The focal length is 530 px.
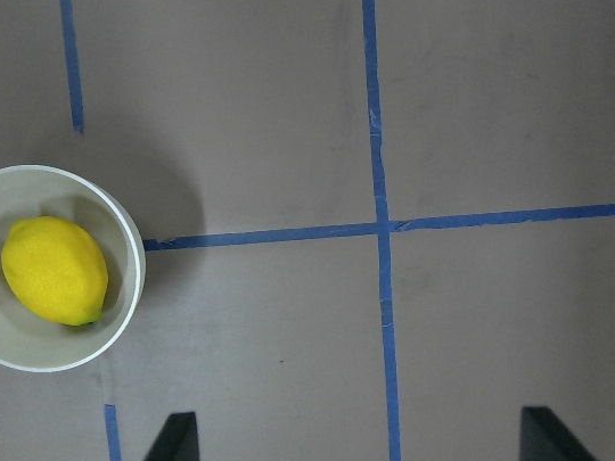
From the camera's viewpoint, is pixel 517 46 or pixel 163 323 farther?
pixel 163 323

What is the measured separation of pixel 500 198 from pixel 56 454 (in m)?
0.45

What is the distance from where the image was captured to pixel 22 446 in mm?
473

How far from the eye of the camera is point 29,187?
40.8 centimetres

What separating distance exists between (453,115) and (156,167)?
249 millimetres

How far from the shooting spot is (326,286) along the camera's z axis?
448 millimetres

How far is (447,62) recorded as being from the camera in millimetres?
423

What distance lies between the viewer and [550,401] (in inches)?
17.94

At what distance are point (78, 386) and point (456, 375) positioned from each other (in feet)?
1.08

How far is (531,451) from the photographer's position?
0.14 m

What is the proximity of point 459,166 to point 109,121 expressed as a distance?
29.1 cm

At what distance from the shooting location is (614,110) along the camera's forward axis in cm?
42.5

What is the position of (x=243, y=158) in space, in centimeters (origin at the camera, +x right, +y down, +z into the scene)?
(-5.3, -6.0, 43.7)

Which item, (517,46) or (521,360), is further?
(521,360)

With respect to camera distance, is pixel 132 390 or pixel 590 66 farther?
pixel 132 390

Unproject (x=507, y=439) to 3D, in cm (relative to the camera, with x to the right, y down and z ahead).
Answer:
(17.6, 18.5, 46.1)

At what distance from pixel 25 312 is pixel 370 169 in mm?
304

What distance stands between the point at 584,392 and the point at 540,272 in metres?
0.12

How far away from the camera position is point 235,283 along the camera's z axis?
45.1cm

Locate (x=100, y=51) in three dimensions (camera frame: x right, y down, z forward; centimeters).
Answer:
(-16.7, -14.5, 43.0)

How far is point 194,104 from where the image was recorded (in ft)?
1.42
